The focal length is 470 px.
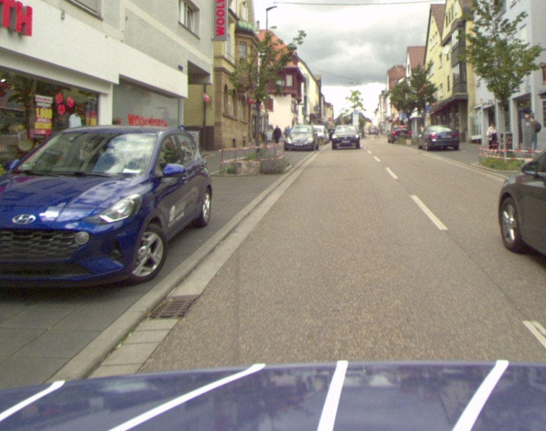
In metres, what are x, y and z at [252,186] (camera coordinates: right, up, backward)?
(-0.46, 0.76, -12.36)

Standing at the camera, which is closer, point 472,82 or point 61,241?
point 61,241

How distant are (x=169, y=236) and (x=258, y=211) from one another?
3.66 m

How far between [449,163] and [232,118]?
14.5 meters

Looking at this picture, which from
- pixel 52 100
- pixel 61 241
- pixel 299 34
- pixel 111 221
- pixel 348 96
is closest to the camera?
pixel 61 241

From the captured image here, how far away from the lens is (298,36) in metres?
14.4

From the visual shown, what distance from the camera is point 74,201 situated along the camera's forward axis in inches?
182

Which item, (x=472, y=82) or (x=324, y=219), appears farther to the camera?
(x=472, y=82)

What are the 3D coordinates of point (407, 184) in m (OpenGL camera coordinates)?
(3.43, 0.77, -11.65)

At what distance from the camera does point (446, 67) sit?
3963 cm

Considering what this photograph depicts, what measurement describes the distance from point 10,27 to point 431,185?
9.45 meters

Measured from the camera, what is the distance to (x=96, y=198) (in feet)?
15.6

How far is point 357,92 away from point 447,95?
24.6m

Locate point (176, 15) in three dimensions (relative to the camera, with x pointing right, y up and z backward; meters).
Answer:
(-3.62, 7.57, -17.66)

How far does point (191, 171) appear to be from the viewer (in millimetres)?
6692

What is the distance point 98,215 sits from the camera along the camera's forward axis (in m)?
4.50

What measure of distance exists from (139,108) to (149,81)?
0.94 meters

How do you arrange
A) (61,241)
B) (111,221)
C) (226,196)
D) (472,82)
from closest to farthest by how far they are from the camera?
(61,241) < (111,221) < (226,196) < (472,82)

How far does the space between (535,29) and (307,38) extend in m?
12.5

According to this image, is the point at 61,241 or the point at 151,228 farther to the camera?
the point at 151,228

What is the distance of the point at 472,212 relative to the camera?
8.11 metres

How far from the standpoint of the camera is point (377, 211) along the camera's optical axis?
835 cm

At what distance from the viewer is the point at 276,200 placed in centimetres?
1039
